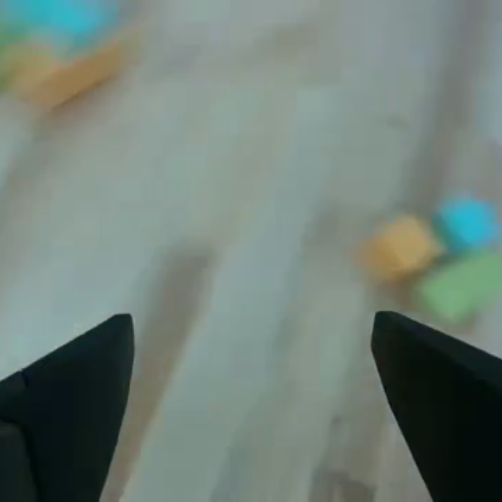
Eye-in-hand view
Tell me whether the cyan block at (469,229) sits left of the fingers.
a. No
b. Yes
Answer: a
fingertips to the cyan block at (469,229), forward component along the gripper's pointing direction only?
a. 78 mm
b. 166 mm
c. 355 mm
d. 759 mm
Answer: b
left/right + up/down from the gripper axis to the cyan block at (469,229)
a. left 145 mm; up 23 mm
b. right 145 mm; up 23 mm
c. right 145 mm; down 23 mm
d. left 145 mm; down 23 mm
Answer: c
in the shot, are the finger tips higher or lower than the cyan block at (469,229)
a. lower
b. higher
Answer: a
